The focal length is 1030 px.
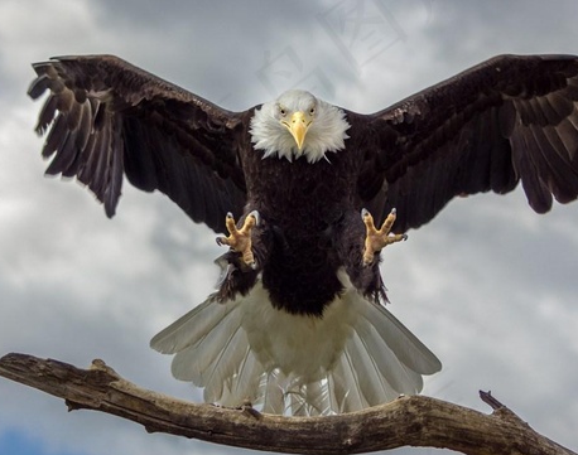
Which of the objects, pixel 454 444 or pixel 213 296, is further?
pixel 213 296

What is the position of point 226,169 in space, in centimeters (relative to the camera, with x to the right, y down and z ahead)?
(-43, -40, 715)

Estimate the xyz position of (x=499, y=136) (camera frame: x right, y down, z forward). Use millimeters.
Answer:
(1467, -635, 7139)

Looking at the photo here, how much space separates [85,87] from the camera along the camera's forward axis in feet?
23.8

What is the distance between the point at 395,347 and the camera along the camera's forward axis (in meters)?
6.72

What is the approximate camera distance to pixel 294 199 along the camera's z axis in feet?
21.3

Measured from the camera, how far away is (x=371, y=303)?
6.62 meters

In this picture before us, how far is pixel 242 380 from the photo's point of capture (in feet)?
22.6

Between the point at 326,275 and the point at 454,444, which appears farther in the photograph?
the point at 326,275

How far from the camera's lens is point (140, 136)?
23.9ft

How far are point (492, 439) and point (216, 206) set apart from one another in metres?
3.08

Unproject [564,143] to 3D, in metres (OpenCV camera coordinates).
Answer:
(1.92, -0.59, 7.11)

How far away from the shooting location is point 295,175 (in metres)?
6.49

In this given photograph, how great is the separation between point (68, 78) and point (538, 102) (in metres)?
3.31

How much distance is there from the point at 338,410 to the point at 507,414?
198 cm

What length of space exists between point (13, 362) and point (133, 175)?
9.49 ft

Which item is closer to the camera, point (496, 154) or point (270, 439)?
point (270, 439)

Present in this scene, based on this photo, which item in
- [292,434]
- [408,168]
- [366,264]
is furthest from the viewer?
[408,168]

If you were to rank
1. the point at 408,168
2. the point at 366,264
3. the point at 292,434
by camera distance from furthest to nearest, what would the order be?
the point at 408,168, the point at 366,264, the point at 292,434

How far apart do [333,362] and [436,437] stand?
6.79ft

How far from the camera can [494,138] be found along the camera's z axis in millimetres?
7140

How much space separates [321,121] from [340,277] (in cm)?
101

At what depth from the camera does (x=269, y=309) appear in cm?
675
